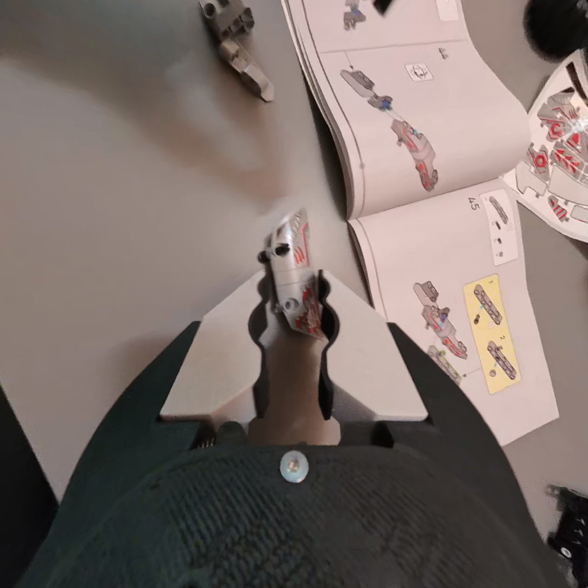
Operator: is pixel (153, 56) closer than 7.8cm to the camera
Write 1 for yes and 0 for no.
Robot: 0
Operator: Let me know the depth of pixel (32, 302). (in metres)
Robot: 0.133m
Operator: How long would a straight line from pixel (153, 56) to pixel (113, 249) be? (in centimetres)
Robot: 11.4cm
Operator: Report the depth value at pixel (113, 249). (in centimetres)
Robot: 14.0cm
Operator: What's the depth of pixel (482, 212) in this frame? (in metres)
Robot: 0.177m
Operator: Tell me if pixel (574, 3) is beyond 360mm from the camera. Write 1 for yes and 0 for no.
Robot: 0
